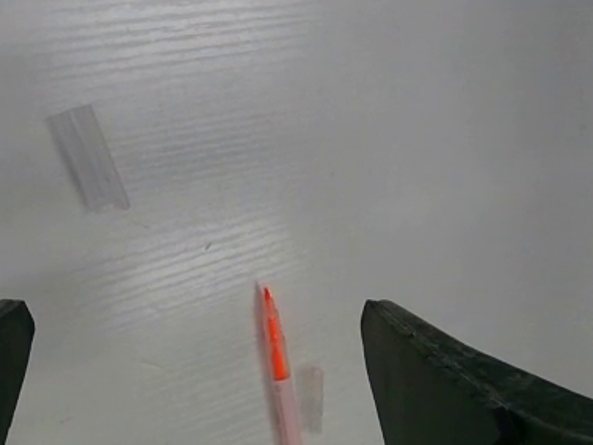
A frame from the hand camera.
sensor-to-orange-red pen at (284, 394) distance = 29.1 centimetres
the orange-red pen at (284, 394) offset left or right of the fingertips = 3.8 centimetres to the right
